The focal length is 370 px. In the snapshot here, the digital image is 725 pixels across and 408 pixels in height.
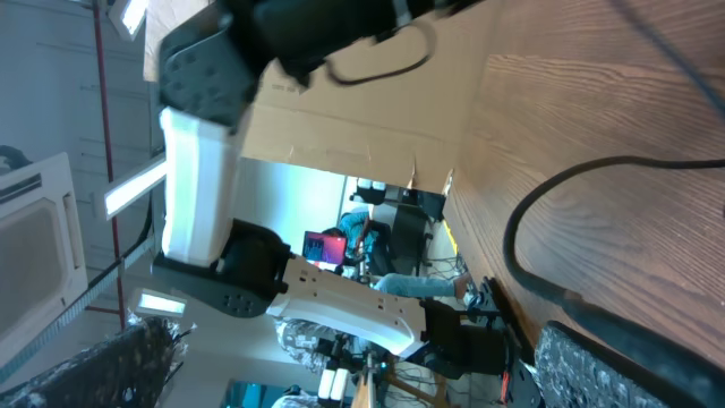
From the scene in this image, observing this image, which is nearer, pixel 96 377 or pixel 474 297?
pixel 96 377

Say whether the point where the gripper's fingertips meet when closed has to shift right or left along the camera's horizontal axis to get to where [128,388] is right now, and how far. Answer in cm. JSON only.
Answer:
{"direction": "left", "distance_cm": 4.8}

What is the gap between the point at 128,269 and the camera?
344.4 centimetres

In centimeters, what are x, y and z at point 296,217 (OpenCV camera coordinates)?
(-66.5, 15.8, 386.7)

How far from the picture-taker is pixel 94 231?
3160 mm

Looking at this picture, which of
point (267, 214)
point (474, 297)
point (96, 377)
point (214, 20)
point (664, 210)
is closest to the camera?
point (96, 377)

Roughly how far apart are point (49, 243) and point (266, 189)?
75.95 inches

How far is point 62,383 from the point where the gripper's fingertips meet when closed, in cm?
6.0

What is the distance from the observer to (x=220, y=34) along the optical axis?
21.7 cm

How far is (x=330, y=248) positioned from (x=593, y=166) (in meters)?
2.71

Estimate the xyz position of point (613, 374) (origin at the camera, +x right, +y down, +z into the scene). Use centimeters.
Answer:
(4.6, 3.1, 6.6)

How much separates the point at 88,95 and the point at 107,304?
1924mm

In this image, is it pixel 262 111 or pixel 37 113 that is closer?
pixel 262 111

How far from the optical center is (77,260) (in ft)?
7.56

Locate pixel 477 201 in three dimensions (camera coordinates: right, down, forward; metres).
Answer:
(0.250, -0.002, 0.783)

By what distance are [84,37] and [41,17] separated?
27.9 cm

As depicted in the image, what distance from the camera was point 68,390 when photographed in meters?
0.06

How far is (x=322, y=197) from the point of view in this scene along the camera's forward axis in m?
3.77

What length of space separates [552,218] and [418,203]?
10.154 feet

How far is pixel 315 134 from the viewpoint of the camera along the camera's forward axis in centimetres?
97.2

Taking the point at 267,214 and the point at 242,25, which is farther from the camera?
the point at 267,214

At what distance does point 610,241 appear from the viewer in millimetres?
392

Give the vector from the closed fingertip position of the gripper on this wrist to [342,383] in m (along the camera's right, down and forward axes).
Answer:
(-0.089, 0.913, 1.820)

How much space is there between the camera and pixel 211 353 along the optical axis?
3.99 metres

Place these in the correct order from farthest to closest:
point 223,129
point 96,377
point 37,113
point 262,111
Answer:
point 37,113 > point 262,111 > point 223,129 > point 96,377

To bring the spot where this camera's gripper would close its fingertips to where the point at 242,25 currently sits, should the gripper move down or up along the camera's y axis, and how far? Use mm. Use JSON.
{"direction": "up", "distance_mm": 144}

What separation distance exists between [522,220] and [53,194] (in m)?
2.46
